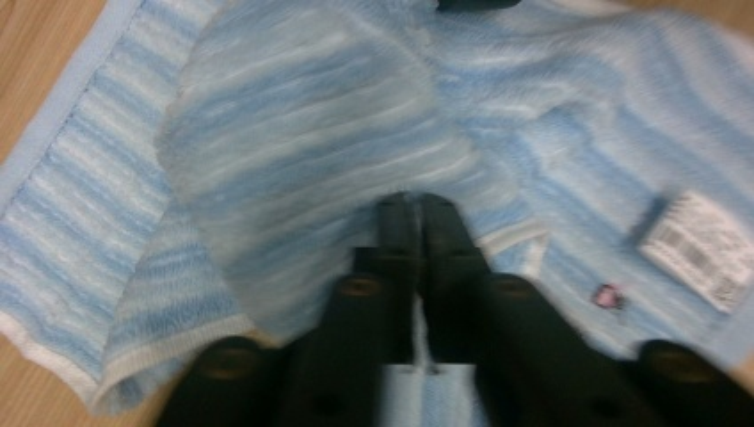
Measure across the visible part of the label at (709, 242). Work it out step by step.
Actual size ≈ 2.8 cm
Endpoints: (682, 280), (729, 215)
Size in the image = √((729 - 682)² + (280 - 215)²) = 80 px
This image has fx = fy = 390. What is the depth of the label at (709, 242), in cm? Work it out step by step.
Distance = focal length · actual size / size in the image = 390 · 2.8 / 80 = 13.7 cm
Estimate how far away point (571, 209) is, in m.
0.143
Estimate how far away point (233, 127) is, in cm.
13.4
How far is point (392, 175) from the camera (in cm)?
13.4
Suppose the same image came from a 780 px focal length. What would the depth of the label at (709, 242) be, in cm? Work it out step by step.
Distance = focal length · actual size / size in the image = 780 · 2.8 / 80 = 27.3 cm
